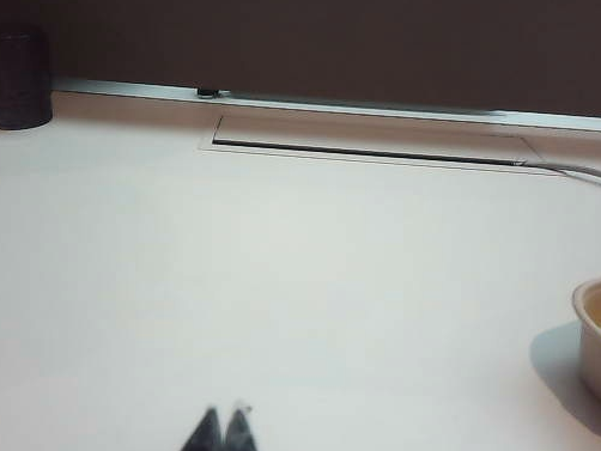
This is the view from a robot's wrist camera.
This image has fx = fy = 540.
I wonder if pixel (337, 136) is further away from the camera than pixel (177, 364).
Yes
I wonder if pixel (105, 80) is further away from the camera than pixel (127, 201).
Yes
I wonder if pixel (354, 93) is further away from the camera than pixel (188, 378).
Yes
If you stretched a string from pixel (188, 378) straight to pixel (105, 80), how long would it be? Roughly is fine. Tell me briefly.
distance from pixel (188, 378) to pixel (105, 80) is roughly 19 inches
